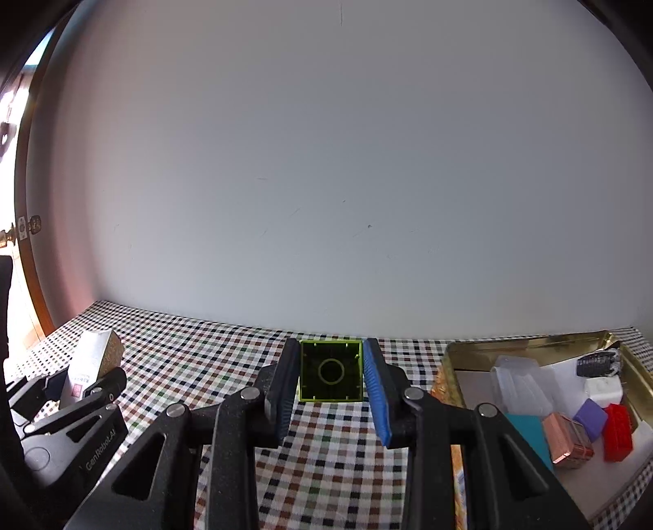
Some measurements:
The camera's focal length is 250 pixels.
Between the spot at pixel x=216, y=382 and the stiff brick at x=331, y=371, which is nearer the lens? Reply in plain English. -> The stiff brick at x=331, y=371 is nearer the lens.
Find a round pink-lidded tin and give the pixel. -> This photo doesn't show any round pink-lidded tin.
